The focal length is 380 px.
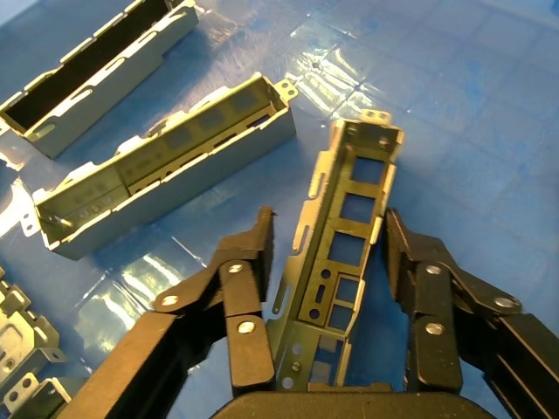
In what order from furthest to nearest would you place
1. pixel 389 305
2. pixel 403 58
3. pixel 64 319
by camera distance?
pixel 403 58 > pixel 64 319 > pixel 389 305

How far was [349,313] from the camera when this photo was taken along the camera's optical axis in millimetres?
166

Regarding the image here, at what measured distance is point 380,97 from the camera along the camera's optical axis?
0.223 m

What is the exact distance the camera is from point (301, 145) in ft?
0.719

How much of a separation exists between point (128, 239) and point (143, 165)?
0.135ft

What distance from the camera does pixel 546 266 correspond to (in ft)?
0.546

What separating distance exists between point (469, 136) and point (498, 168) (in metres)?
0.024

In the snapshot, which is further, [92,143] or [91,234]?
[92,143]

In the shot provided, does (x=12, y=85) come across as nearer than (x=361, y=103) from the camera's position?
No

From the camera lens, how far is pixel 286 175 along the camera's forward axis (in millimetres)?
213

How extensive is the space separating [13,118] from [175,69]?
0.099m

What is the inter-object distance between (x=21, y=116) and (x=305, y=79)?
172 millimetres

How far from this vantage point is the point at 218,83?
250 millimetres

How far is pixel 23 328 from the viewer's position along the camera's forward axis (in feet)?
0.611

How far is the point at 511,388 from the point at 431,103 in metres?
0.163

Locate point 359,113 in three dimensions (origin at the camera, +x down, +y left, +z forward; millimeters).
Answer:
(-57, -47, 221)

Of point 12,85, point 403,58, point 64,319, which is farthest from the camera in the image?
point 12,85

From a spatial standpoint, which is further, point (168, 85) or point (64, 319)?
point (168, 85)

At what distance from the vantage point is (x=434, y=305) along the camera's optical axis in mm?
104

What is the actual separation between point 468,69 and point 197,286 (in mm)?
202

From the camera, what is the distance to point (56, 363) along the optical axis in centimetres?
18.8

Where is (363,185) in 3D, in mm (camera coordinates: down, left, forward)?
(-12, -43, 191)

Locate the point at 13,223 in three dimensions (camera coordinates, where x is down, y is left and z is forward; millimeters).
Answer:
(8, 154, 232)
